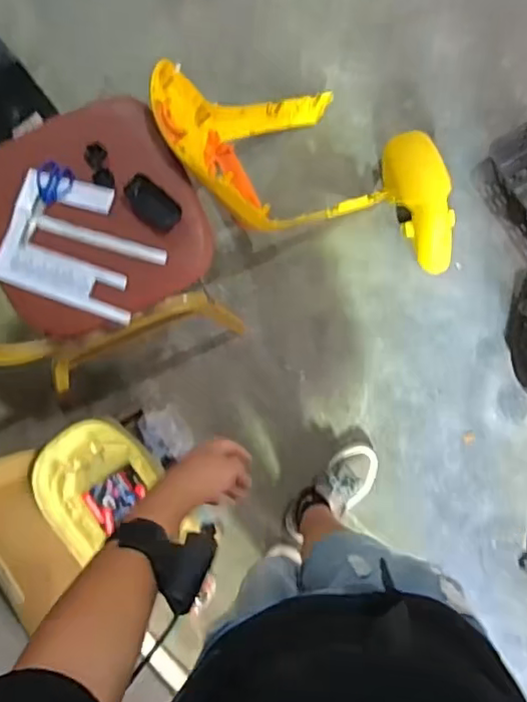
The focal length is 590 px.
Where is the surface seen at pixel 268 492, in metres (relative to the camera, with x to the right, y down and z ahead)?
(0.012, 0.337, 1.417)

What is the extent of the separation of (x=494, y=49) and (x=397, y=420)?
41.29 inches

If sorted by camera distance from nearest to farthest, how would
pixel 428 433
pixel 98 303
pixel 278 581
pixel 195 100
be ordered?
pixel 278 581
pixel 98 303
pixel 195 100
pixel 428 433

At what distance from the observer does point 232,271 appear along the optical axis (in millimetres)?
1512

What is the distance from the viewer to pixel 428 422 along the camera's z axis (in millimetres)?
1410

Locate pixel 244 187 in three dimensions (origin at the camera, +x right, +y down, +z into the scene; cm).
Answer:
(-4.3, -38.3, 139.1)

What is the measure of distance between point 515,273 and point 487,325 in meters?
0.144

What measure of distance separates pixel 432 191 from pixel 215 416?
2.460 ft

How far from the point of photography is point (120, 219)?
107.4 cm

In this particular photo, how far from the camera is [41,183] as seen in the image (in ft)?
3.565

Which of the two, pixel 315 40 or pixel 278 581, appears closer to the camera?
pixel 278 581

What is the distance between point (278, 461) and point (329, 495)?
172mm

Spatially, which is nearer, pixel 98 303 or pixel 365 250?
pixel 98 303

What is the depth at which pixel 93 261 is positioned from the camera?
1.077 meters

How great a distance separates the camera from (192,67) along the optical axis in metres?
1.598

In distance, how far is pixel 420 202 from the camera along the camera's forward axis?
4.669ft

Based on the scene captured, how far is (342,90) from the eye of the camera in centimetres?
157.8

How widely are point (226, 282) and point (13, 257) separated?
0.563m

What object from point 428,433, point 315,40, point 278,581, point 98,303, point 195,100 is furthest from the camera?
point 315,40

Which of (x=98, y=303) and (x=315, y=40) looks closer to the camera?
(x=98, y=303)

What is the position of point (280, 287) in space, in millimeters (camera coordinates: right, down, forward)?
(42, -159, 1490)

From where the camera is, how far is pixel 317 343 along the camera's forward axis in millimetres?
1469

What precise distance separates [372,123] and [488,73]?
354mm
